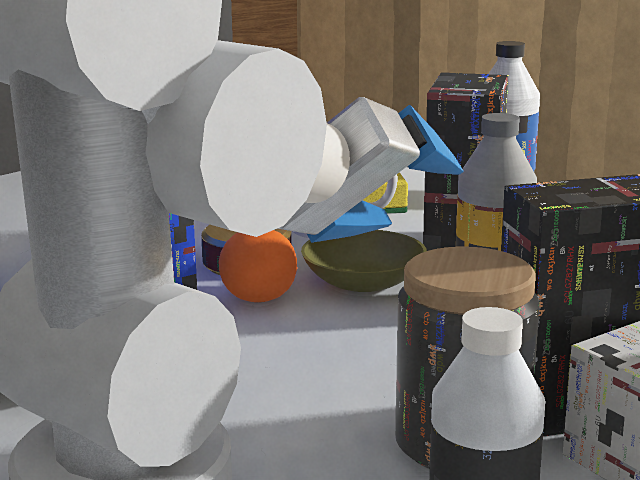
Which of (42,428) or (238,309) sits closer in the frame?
(42,428)

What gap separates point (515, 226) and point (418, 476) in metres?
0.17

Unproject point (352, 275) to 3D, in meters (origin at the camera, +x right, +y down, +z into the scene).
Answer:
(0.028, 0.030, 0.906)

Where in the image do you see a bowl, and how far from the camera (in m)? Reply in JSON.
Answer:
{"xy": [362, 258], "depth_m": 0.998}

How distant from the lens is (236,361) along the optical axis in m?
0.62

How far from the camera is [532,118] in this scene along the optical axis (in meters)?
1.13

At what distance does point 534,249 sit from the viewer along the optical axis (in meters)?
0.67

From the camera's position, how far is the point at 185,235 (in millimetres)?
884

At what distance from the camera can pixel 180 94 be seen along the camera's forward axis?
0.54m

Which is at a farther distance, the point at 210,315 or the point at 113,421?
the point at 210,315

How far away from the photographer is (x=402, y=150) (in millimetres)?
697

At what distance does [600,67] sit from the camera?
3814 mm

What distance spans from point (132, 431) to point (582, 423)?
0.28m

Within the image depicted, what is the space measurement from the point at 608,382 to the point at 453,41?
3.82 m

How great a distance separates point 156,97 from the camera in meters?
0.52

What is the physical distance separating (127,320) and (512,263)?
248 mm

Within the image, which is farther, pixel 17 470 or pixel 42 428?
pixel 42 428

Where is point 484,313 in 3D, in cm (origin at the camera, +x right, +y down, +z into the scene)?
(8.4, 3.8, 54.1)
